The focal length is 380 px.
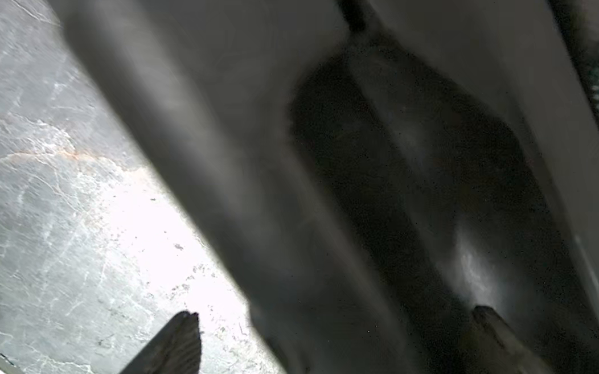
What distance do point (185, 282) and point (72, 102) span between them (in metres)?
0.137

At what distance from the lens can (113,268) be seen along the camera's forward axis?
0.284m

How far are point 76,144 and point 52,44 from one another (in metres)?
0.060

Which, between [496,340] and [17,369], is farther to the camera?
[17,369]

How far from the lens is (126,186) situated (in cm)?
27.1

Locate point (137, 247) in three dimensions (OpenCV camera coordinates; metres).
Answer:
(-0.110, 0.036, 0.283)

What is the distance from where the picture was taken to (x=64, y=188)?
10.47 inches

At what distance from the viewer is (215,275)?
0.971 ft

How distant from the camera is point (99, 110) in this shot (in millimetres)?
256

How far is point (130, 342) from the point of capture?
0.300 metres

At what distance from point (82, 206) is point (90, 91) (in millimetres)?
71

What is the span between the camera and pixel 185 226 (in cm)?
28.4

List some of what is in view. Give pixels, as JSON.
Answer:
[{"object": "handle", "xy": [200, 60]}]

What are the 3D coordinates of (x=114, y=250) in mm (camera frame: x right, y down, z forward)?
(-124, 37, 281)

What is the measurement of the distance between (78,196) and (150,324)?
0.098 meters

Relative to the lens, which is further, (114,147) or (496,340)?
(114,147)

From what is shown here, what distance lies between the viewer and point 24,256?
0.901 feet
